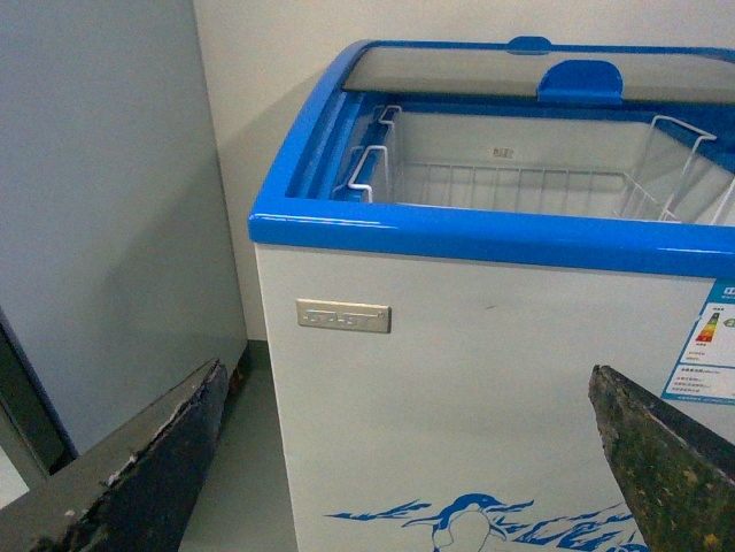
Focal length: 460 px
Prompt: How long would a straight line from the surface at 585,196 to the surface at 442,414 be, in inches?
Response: Roughly 23.4 inches.

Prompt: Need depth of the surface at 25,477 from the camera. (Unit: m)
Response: Roughly 0.568 metres.

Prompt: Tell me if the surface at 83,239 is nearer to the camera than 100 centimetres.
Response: Yes.

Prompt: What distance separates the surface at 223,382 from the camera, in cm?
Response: Roughly 10.0 centimetres.

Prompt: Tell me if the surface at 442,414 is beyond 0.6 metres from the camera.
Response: No.

